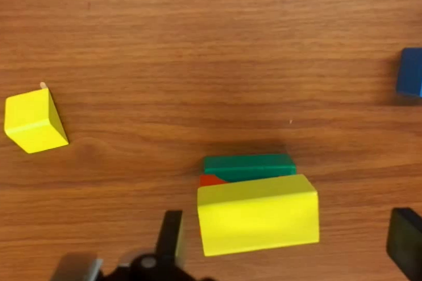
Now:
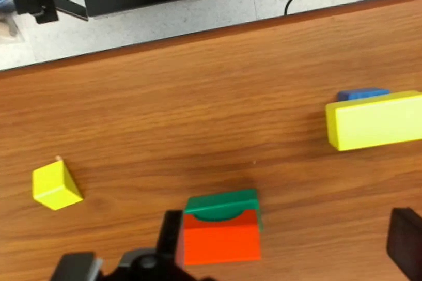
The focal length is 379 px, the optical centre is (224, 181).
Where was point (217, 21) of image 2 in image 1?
out of view
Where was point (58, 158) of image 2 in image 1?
[42, 86]
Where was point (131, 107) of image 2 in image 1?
[150, 30]
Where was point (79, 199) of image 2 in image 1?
[64, 142]
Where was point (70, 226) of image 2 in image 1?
[47, 176]
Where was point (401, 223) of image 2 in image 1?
on the gripper
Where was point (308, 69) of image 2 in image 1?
[373, 15]
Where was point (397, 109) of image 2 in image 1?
moved
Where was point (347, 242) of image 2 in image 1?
[377, 227]
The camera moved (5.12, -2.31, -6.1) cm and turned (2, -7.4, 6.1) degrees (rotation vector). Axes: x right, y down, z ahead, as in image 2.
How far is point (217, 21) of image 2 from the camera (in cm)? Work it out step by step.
Same point in image 1: out of view, so can't triangulate
Estimated depth ≈ 100.6 cm
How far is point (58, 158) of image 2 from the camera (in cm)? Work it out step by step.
Same point in image 1: (42, 86)
Lens distortion: small
With the camera's turn undone = (42, 86) rotated by (-2, 7.4, -6.1) degrees = (92, 121)
Shift in y = 121 - 158 = -37 px
Pixels from centre = 121 - 181 = -60 px
Depth = (focal length * move down - pixels from centre * move ahead) / shift = (379 * (-2.31) - (-60) * (-6.1)) / (-37) = (-875.49 - 366) / (-37) = -1241.49 / (-37) = 33.6 cm
